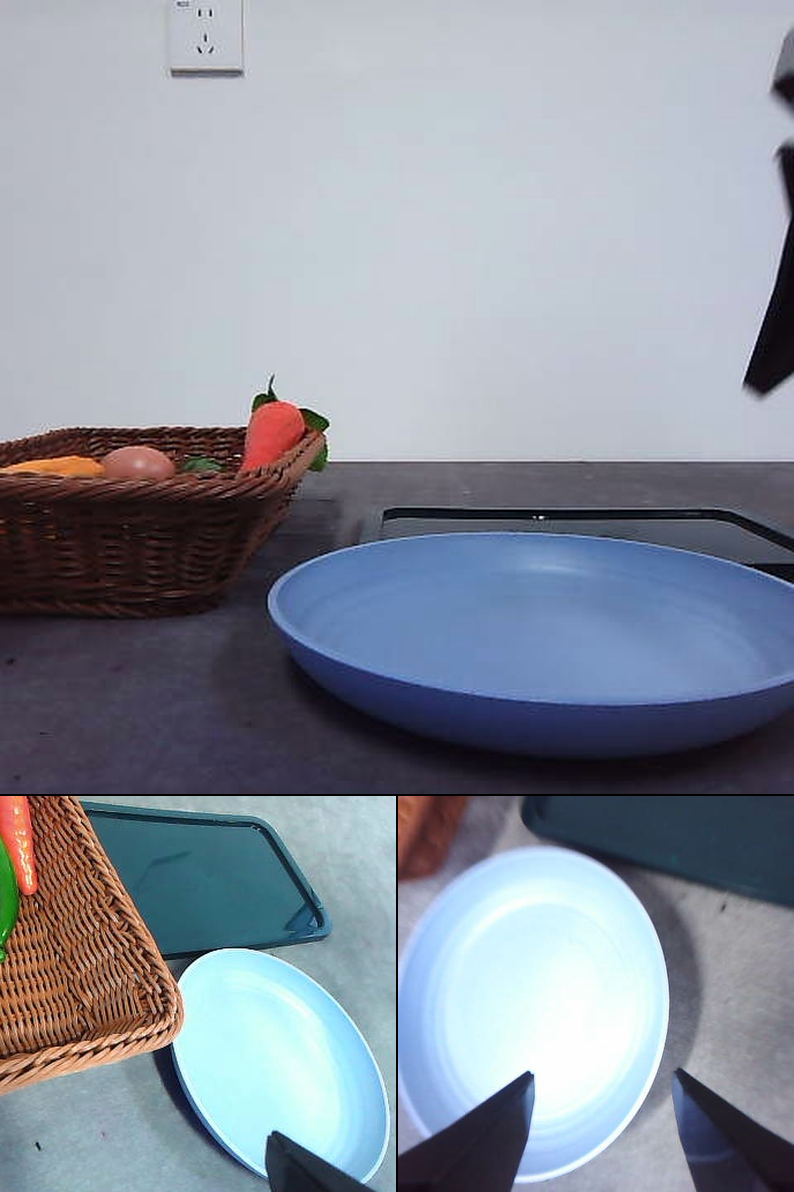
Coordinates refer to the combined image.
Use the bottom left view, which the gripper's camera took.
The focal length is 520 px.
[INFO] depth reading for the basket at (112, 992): 341 mm
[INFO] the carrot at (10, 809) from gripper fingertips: 308 mm
